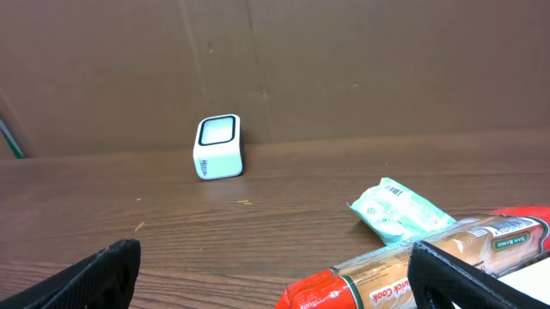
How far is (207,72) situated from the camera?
2.049ft

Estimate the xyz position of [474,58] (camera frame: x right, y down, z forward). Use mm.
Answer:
(367, -172, 501)

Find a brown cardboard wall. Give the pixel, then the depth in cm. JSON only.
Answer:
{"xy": [345, 59], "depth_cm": 54.9}

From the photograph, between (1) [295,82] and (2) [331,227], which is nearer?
(2) [331,227]

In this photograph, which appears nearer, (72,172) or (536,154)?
(536,154)

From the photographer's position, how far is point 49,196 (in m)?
0.58

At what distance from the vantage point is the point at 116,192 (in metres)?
0.55

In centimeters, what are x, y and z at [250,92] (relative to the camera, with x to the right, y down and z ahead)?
(-4.9, -13.7, 62.3)

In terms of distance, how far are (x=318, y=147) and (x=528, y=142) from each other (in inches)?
14.42

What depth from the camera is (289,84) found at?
0.60m

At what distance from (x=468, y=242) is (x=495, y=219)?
0.179 feet

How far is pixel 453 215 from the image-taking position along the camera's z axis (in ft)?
1.16

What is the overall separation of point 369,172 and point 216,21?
1.389 feet

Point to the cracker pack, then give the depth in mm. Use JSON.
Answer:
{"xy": [385, 279], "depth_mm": 219}

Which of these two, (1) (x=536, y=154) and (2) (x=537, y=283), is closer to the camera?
(2) (x=537, y=283)

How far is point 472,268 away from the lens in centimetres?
7.2

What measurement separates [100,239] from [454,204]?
0.51 m

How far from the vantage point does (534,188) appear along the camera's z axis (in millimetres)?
373

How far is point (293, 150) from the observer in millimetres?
598
